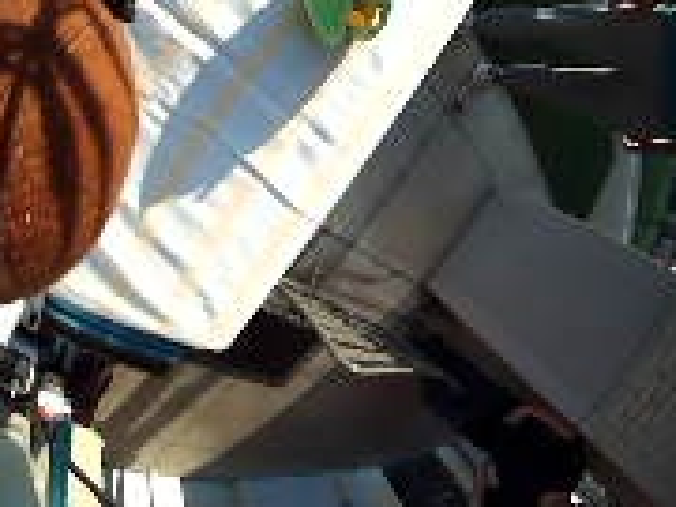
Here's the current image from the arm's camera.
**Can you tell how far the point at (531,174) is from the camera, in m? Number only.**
1.85

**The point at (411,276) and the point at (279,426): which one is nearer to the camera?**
point at (411,276)

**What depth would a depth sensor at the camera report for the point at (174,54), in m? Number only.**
0.17

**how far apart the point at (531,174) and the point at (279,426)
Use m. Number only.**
2.70

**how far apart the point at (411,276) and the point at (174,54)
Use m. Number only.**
1.67

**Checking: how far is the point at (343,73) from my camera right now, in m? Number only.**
0.24

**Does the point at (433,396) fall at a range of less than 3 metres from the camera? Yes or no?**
Yes

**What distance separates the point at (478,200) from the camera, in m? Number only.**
1.67

